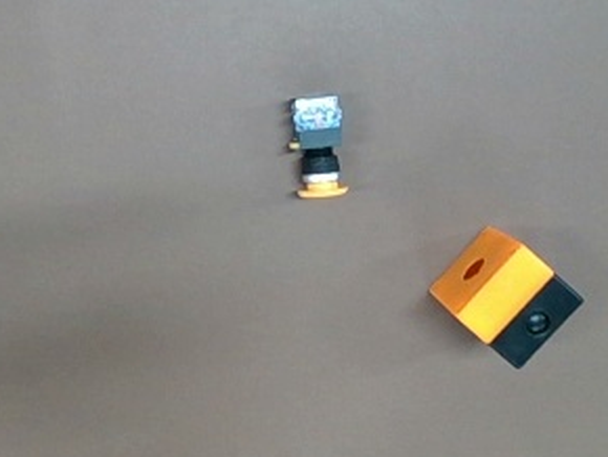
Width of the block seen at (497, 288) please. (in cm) Somewhere near 9.2 cm.
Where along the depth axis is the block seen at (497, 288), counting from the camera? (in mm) Approximately 586 mm.
